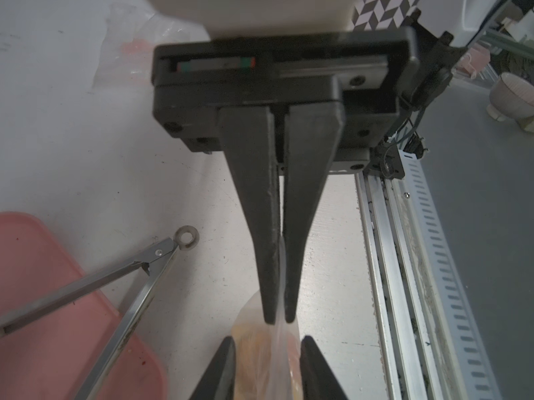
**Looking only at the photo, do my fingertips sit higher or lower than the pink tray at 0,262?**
lower

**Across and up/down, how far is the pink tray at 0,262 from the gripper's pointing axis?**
0.213 m left, then 0.033 m down

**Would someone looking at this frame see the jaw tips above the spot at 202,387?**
yes

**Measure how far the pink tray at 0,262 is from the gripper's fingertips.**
0.233 m

